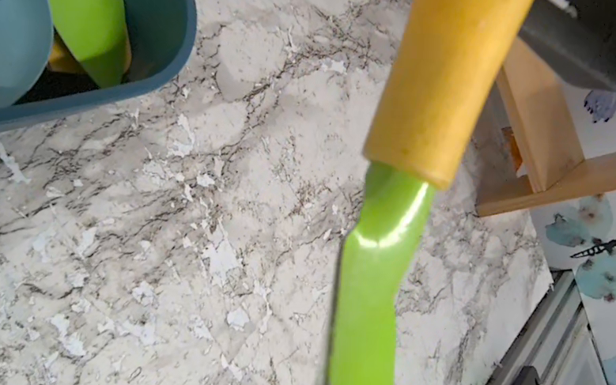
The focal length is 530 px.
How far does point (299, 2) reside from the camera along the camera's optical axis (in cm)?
44.2

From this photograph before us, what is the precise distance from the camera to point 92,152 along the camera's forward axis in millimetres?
286

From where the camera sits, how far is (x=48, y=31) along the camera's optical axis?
0.714 ft

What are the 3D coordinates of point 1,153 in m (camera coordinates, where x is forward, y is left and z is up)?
(0.252, 0.148, 0.018)

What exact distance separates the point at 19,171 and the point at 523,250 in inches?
23.08

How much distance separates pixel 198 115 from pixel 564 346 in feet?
1.870

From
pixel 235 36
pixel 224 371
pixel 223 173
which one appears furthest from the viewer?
pixel 235 36

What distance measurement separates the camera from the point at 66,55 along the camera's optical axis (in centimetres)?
25.1

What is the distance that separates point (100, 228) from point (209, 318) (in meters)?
0.083

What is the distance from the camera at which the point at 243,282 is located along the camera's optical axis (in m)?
0.344

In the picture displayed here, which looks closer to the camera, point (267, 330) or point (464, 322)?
point (267, 330)

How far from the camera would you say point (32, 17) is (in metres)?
0.216

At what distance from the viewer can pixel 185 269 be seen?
0.314 m

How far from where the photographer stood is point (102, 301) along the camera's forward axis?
0.276m

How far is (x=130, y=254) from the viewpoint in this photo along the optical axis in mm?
291

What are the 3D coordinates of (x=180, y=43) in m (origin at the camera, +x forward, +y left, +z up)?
(0.262, 0.064, 0.071)

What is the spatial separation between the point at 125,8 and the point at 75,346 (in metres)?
0.170

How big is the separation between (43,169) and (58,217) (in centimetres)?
2.4

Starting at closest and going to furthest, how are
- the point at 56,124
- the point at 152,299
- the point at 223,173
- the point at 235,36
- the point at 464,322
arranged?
the point at 56,124
the point at 152,299
the point at 223,173
the point at 235,36
the point at 464,322

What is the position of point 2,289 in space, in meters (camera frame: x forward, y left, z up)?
(0.243, 0.140, -0.041)

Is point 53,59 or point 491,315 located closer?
point 53,59

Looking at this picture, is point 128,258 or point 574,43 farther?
point 128,258

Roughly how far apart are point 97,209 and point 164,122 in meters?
0.068
